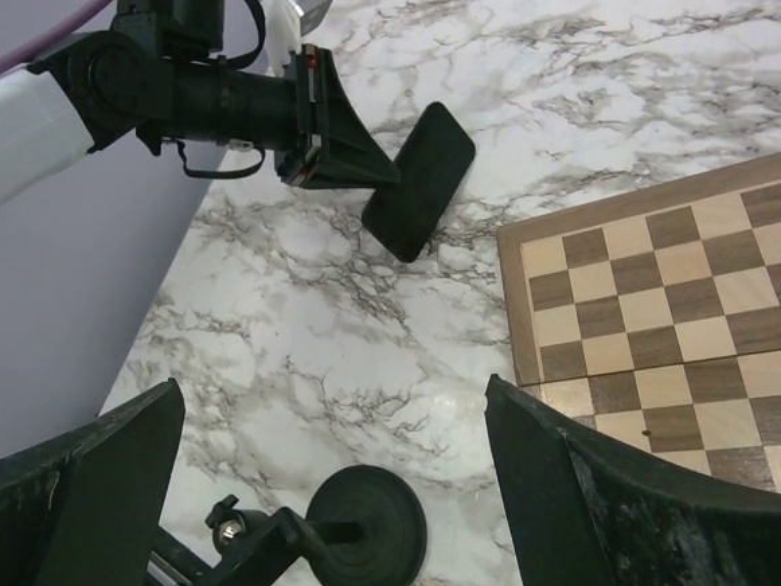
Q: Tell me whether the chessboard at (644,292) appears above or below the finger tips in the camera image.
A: above
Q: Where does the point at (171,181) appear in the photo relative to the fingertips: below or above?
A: above
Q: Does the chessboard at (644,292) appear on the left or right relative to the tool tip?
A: right
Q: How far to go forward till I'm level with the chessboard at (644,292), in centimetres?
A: about 18 cm
